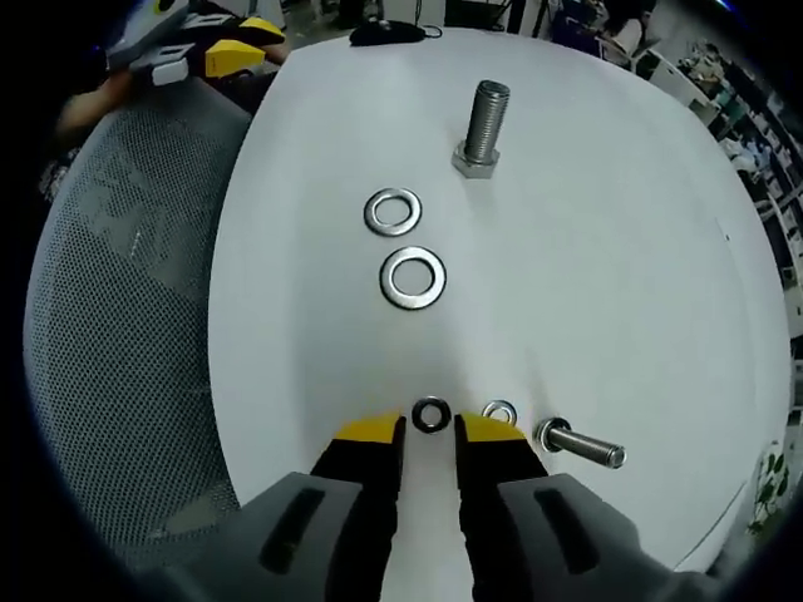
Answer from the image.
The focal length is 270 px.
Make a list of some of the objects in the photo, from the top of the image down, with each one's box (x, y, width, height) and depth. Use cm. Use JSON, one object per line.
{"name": "silver metal bolt", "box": [452, 80, 57, 99], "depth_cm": 15.0}
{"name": "silver metal washer", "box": [364, 188, 58, 49], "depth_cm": 15.8}
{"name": "silver metal washer", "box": [380, 247, 67, 63], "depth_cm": 14.3}
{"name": "silver metal washer", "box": [482, 400, 35, 25], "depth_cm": 12.3}
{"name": "silver metal bolt", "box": [534, 418, 92, 51], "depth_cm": 10.6}

